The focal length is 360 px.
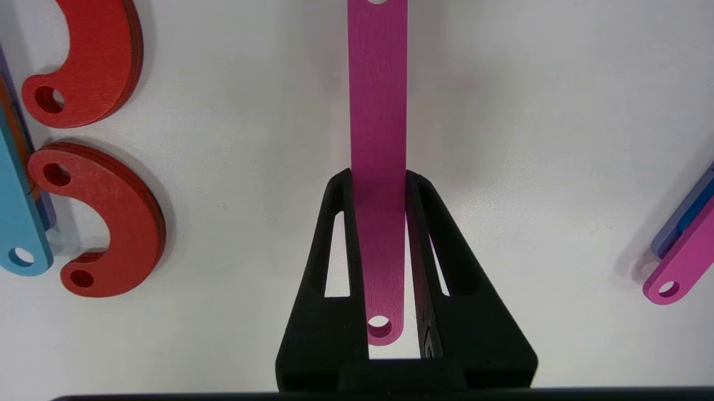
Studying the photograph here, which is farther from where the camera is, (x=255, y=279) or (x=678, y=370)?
(x=678, y=370)

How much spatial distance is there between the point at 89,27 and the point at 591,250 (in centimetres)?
22.5

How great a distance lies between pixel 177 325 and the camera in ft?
0.596

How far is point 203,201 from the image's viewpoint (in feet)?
0.508

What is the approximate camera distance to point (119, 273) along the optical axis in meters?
0.160

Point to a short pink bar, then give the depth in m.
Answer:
[377, 167], 0.115 m

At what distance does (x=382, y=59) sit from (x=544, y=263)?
0.130 m

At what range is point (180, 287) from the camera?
0.566ft

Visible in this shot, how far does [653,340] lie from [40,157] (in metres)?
0.305

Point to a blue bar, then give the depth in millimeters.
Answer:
(19, 223), 144 millimeters

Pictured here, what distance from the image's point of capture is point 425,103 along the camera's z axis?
0.141 meters

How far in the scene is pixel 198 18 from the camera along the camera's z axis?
0.126 metres

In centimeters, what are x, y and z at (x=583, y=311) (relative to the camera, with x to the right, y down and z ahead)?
(12.0, 5.9, 18.6)

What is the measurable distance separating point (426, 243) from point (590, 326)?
157 mm

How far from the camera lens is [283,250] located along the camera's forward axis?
6.53 inches

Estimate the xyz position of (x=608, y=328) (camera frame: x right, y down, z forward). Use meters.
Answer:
(0.137, 0.071, 0.192)

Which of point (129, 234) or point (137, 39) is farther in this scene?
point (129, 234)

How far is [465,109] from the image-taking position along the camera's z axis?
5.61 inches

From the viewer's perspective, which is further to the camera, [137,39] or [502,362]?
[137,39]
